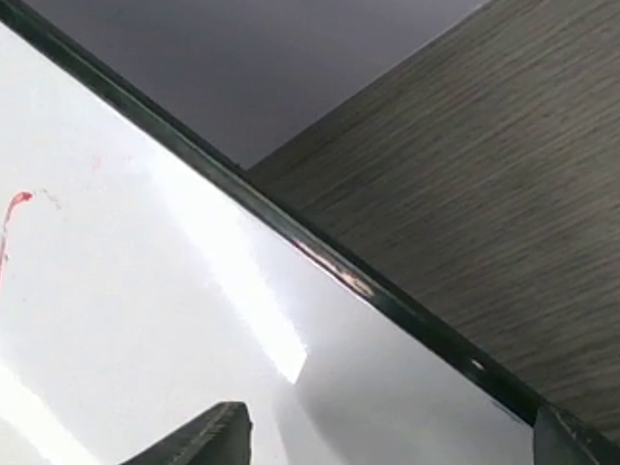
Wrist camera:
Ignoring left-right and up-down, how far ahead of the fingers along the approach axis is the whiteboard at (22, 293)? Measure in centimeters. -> 4 cm
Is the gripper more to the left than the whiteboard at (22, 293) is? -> nope
